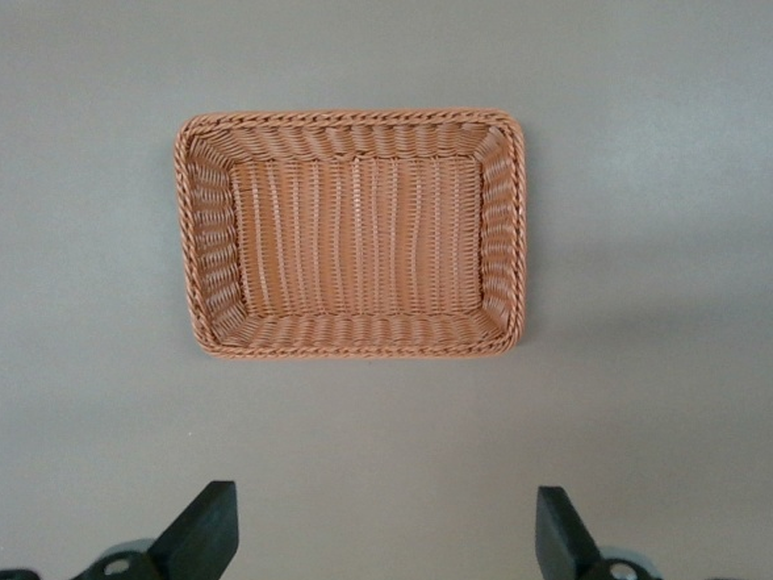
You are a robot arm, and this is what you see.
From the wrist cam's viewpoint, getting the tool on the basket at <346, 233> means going up.
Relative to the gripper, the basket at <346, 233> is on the left.
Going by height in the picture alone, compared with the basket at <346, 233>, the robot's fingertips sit lower.
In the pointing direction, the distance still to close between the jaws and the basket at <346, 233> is 16 inches.
